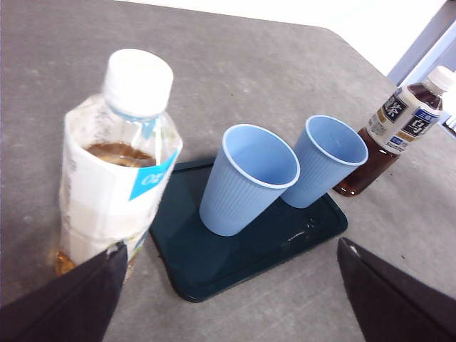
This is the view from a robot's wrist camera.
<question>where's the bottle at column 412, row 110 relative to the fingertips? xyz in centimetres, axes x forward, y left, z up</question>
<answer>(25.3, -20.6, 10.1)</answer>
